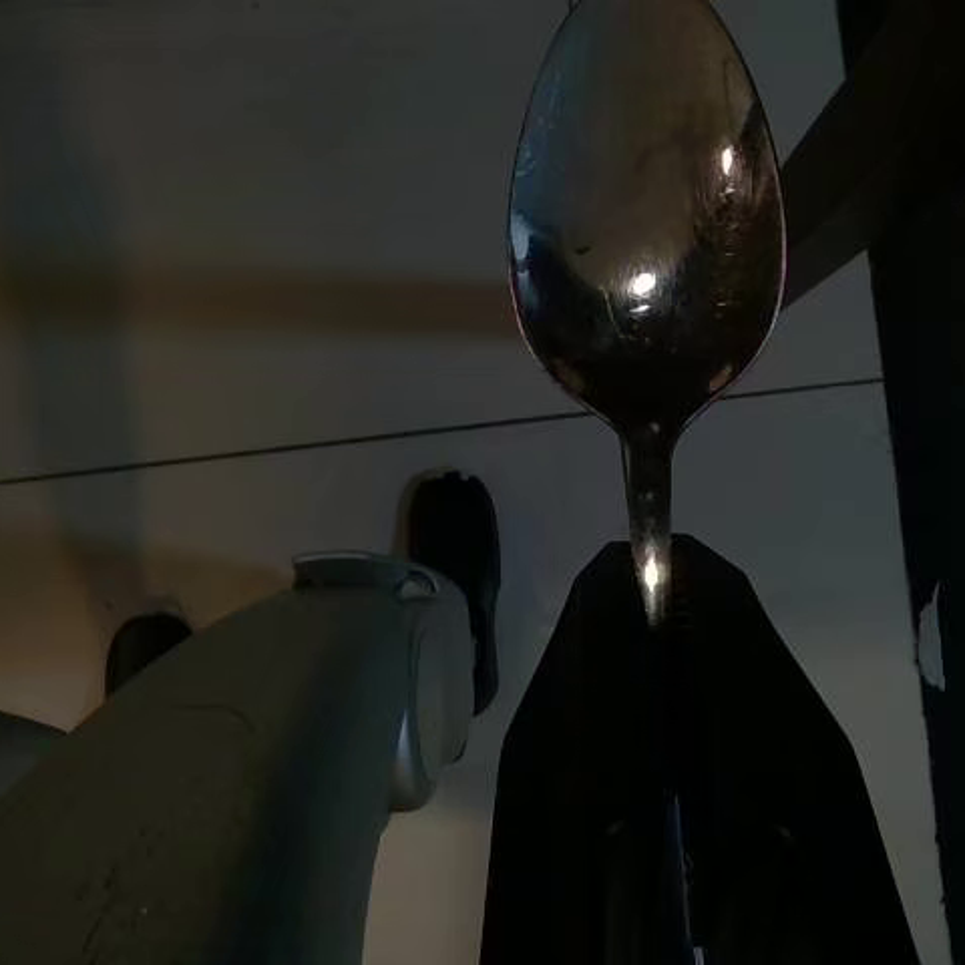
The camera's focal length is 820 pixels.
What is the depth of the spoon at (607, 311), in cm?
10.9
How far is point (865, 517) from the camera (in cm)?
64.8
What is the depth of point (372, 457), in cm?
65.0
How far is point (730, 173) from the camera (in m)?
0.105
